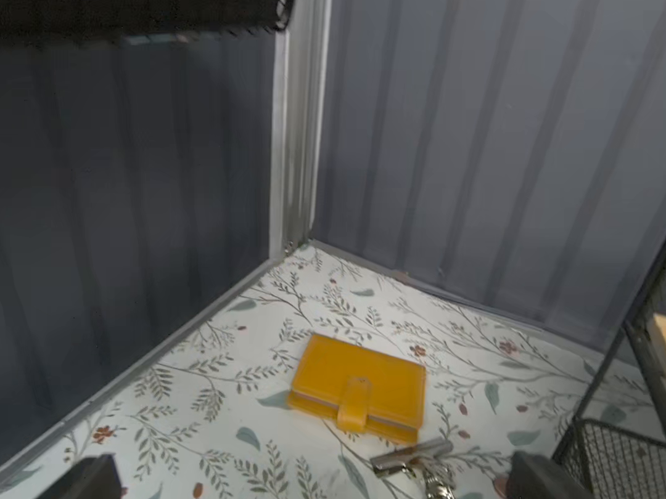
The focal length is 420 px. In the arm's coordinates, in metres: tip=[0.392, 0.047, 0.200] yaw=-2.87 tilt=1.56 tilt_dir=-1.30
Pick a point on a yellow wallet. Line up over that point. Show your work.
Yellow wallet: pixel (355, 388)
Spot straight below the gripper: below the picture
Offset right in the picture ≈ 0.054 m
Offset up in the picture ≈ 0.182 m
Picture right, in the arm's axes = (cos(yaw), sin(yaw)) = (cos(-2.87), sin(-2.87)) = (-0.963, -0.268)
Picture up, in the arm's axes = (-sin(yaw), cos(yaw)) = (0.268, -0.963)
Move = offset right · picture right + offset up · picture up = 0.054 · (-0.963, -0.268) + 0.182 · (0.268, -0.963) = (-0.003, -0.190) m
New position = tip + move = (0.392, 0.047) + (-0.003, -0.190) = (0.389, -0.143) m
Length of the move = √((-0.003)² + (-0.190)²) = 0.190 m
Lined up to begin with (within 0.02 m)? 0.190 ≥ 0.02, so no
